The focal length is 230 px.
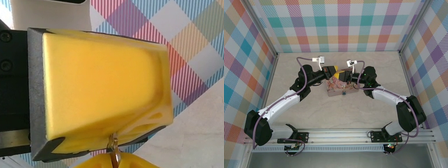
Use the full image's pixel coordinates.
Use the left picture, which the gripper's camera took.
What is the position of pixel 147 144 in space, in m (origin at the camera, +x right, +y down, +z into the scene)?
(0.106, 0.177, 0.672)

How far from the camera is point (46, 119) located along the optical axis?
7.0 centimetres

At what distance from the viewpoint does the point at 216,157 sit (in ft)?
1.494

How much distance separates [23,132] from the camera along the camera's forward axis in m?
0.123

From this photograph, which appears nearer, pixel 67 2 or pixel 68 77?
pixel 68 77

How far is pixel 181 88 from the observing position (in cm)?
71.9

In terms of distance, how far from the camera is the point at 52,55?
0.069 m

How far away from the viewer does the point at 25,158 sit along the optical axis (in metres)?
0.730

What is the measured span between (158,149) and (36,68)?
58.4 centimetres

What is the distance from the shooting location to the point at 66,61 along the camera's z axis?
68mm

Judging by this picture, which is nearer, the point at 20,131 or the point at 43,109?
the point at 43,109

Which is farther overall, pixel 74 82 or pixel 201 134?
pixel 201 134

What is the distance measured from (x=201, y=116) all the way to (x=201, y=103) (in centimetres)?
5.4

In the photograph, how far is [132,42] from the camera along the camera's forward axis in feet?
0.232

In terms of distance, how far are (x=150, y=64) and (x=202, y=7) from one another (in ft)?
2.200

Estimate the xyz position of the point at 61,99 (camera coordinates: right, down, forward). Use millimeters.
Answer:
(-15, 4, 68)
